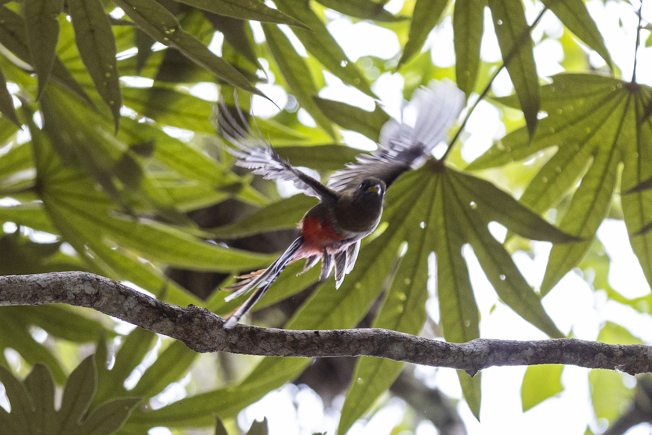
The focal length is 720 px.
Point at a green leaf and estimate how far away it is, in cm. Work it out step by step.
Location: (368, 282)
Edge pixels: (130, 426), (489, 233)
Span in the image = sqrt((489 - 130)**2 + (426 - 233)**2) = 408 px
Physical span ~ 48.0 cm
Depth = focal length * physical span / span in the image = 720 * 48.0 / 408 = 84.7 cm
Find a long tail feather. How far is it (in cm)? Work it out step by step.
Location: (261, 282)
Edge pixels: (224, 327), (302, 236)
Span in the image = sqrt((302 - 224)**2 + (327 - 236)**2) = 120 px
Physical span ~ 10.3 cm
Depth = focal length * physical span / span in the image = 720 * 10.3 / 120 = 61.8 cm
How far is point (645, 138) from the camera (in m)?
0.867
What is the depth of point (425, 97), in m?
0.643
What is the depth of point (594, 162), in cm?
88.7
